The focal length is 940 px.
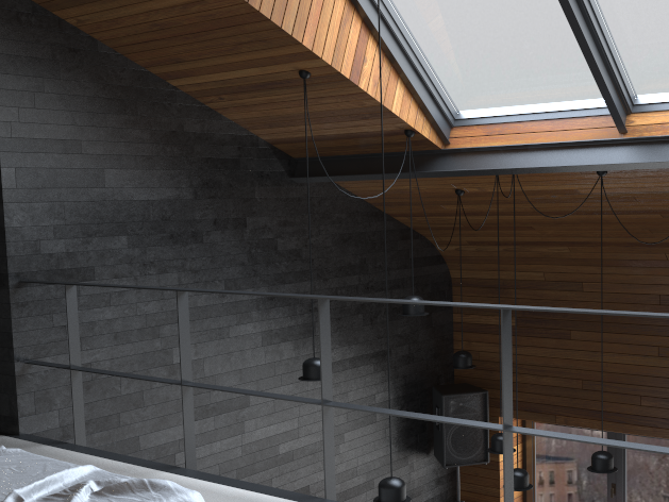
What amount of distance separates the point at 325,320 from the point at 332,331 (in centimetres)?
361

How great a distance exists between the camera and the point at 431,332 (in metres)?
8.89

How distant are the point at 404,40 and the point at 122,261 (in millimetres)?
2295

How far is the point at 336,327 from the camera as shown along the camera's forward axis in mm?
7827

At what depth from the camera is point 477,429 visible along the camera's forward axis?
28.0 ft

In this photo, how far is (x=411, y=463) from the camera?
28.4ft

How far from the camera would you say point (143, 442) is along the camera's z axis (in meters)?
6.32

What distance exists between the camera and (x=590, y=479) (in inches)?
347

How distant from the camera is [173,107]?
6515 mm

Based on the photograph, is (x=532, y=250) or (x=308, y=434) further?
(x=532, y=250)

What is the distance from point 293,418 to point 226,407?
0.74 metres

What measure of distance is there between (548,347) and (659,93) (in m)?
3.44

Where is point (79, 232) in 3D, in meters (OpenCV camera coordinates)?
(-1.56, -0.11, 5.95)

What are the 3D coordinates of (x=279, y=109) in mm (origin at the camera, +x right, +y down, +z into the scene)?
(-368, -957, 6490)

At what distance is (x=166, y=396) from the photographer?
647cm

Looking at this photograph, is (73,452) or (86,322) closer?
(73,452)

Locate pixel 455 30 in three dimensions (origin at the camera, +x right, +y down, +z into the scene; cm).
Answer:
(76, -137, 591)

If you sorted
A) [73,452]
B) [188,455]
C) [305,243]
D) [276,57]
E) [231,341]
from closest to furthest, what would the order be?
[188,455] < [73,452] < [276,57] < [231,341] < [305,243]

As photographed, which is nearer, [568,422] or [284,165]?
[284,165]

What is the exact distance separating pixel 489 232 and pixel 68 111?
12.5ft

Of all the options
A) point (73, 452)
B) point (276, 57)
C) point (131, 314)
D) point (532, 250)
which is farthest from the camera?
point (532, 250)

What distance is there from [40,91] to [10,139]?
0.36 meters

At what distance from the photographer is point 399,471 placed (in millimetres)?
8517
